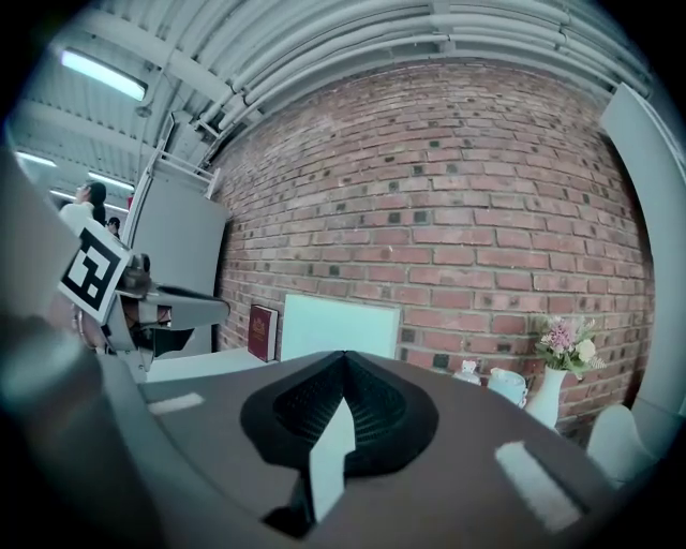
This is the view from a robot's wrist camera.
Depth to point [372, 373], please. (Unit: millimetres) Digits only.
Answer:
75
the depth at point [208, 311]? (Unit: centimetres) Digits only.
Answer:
14
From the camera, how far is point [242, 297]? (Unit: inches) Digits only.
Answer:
30
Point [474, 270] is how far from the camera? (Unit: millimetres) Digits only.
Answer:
365
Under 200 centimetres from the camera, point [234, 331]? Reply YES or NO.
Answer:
YES
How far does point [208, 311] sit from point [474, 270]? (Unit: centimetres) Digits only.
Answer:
54
